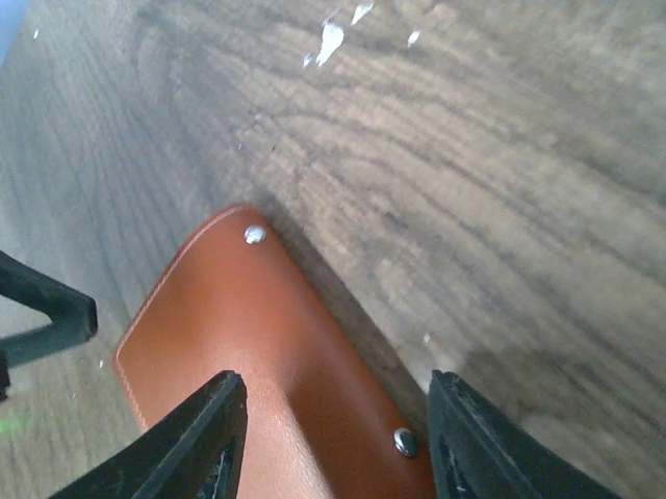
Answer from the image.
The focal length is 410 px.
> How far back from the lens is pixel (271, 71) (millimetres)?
153mm
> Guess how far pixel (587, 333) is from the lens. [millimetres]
83mm
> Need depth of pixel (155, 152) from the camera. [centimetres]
19.2cm
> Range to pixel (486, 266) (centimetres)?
9.7cm
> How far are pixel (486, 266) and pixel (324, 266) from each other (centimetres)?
4.8cm
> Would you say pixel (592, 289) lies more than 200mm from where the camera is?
no
